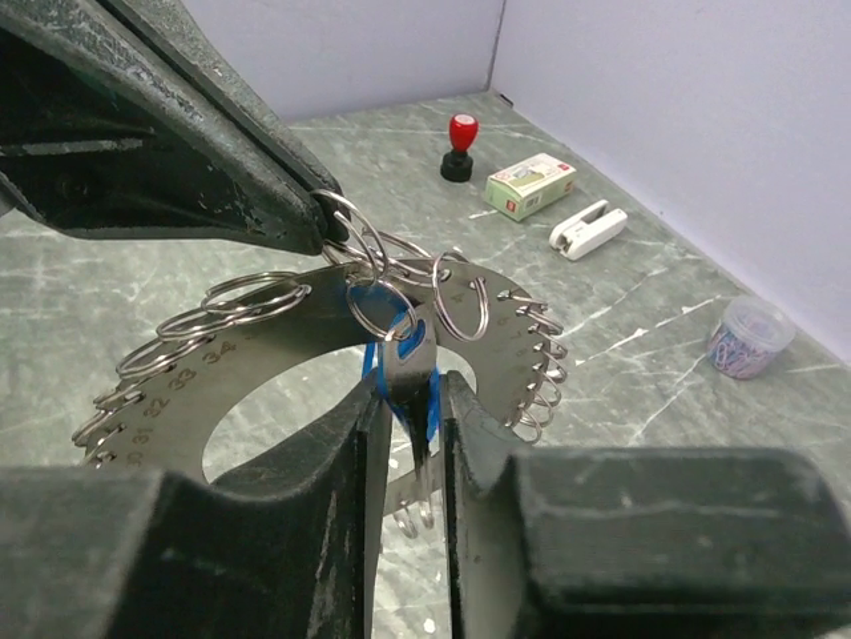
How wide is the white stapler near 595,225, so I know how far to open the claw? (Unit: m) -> The real width of the white stapler near 595,225 is roughly 0.043 metres.
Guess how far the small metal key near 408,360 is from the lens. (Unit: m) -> The z-distance from the camera to the small metal key near 408,360 is 0.143 metres.
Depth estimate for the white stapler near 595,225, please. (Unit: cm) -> Measured from the camera, the white stapler near 595,225 is 58.9 centimetres away.
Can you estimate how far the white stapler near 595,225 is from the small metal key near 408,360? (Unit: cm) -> As the crow flies, the small metal key near 408,360 to the white stapler near 595,225 is 49.7 centimetres.
